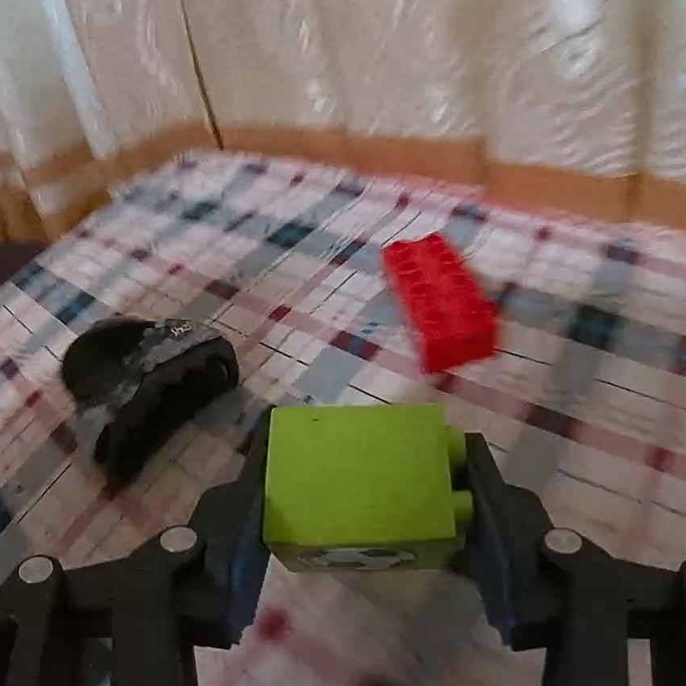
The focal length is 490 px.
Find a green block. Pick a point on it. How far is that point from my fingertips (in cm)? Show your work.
Where the fingertips would meet: pixel (370, 454), depth ≈ 12.9 cm
Green block: pixel (359, 492), depth ≈ 9.2 cm
Forward = object depth − fingertip depth = 9.2 − 12.9 = -3.7 cm
Right of the fingertips ≈ -0.3 cm
Down from the fingertips ≈ -0.3 cm
Distance = √(forward² + right² + down²) = √((-3.7)² + (-0.3)² + (-0.3)²) = 3.7 cm
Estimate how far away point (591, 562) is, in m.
0.07
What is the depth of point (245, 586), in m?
0.07
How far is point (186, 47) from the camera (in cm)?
32.4
